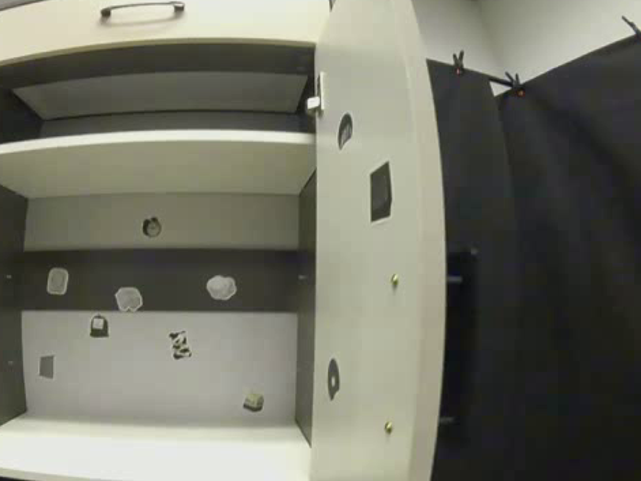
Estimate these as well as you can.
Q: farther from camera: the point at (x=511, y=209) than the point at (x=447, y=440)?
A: yes
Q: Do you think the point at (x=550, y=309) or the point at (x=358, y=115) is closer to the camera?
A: It's the point at (x=358, y=115).
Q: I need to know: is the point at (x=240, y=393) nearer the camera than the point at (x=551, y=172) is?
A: yes
